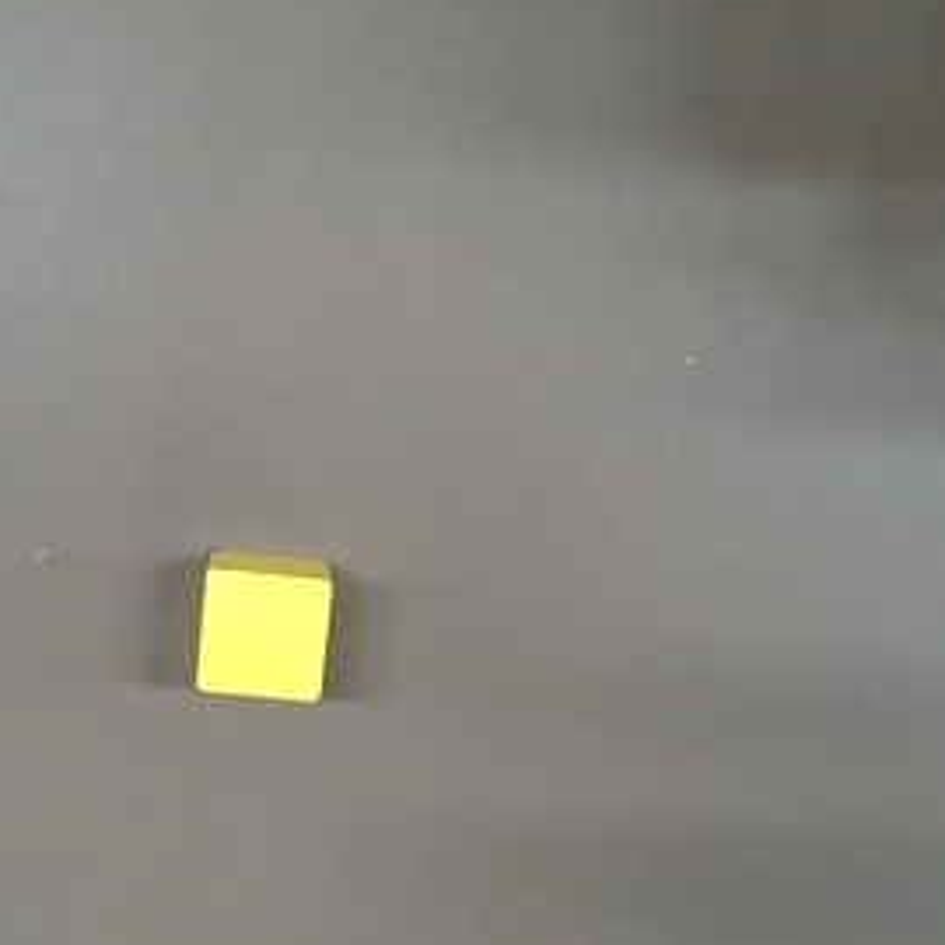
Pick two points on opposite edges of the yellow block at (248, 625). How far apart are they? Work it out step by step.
Real size ~ 5.4 cm
Endpoints: (197, 621), (333, 633)
Size in the image = sqrt((333 - 197)**2 + (633 - 621)**2) = 137 px
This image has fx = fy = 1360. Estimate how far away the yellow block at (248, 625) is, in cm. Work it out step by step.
Depth = focal length * real size / size in the image = 1360 * 5.4 / 137 = 53.6 cm
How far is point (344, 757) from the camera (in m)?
0.593
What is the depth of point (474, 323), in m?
0.565
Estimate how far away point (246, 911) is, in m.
0.604
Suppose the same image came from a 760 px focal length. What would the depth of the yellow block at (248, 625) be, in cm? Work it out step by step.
Depth = focal length * real size / size in the image = 760 * 5.4 / 137 = 30.0 cm
